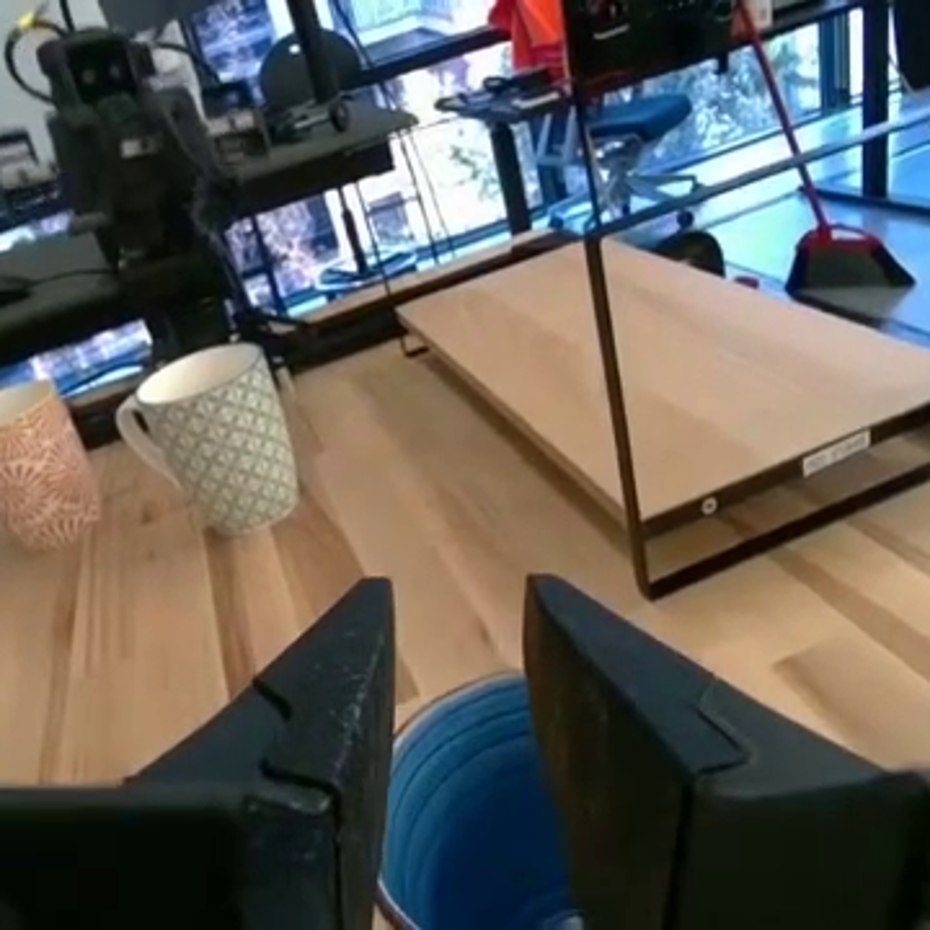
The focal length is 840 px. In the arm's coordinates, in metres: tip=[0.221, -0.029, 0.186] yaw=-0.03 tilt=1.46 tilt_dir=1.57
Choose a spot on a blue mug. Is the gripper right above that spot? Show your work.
Blue mug: at (474, 877)
Going straight down, the gripper lands: below the picture
Error right in the picture ~ -0.025 m
Error up in the picture ~ 0.077 m
Picture right, in the arm's axes = (cos(yaw), sin(yaw)) = (cos(-0.03), sin(-0.03)) = (1.000, -0.030)
Picture up, in the arm's axes = (-sin(yaw), cos(yaw)) = (0.030, 1.000)
Move = error right * picture right + error up * picture up = -0.025 * (1.000, -0.030) + 0.077 * (0.030, 1.000) = (-0.023, 0.078) m
New position = tip + move = (0.221, -0.029) + (-0.023, 0.078) = (0.198, 0.049) m
Length of the move = sqrt((-0.023)**2 + 0.078**2) = 0.081 m
Lined up (within 0.02 m)? 0.081 >= 0.02, so no
